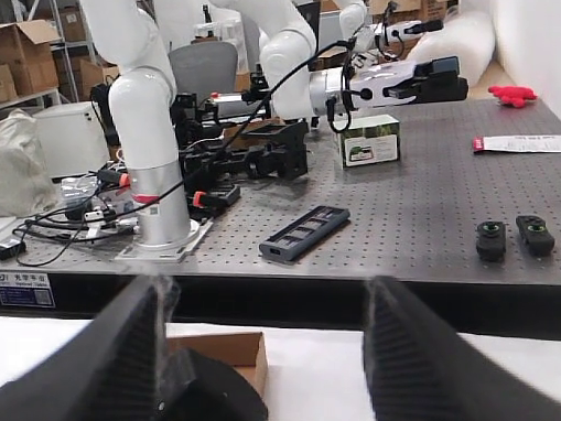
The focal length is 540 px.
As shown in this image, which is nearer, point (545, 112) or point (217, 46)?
point (545, 112)

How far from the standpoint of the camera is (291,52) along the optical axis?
85.1 cm

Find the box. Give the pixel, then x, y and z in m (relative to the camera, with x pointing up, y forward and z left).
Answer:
(219, 349), at (-0.185, 0.728, 0.081)

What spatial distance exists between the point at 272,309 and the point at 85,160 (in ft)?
10.416

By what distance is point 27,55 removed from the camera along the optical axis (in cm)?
345.7

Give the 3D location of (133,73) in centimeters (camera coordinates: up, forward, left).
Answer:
(23.2, 88.1, 24.8)

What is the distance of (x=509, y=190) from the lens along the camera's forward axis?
105.5cm

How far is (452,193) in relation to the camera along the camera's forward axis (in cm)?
106.9

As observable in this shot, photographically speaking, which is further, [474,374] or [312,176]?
[312,176]

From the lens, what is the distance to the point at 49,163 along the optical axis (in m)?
3.590

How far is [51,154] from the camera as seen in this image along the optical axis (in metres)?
3.603

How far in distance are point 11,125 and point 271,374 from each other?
10.148 ft

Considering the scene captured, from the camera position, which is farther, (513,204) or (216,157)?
(216,157)

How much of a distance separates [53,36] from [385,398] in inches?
163.04

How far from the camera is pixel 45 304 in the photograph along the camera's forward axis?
0.991 m

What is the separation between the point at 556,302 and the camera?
2.466 feet

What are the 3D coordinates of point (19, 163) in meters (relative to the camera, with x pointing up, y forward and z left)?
(0.285, 3.197, 1.591)

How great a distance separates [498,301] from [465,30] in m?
1.989
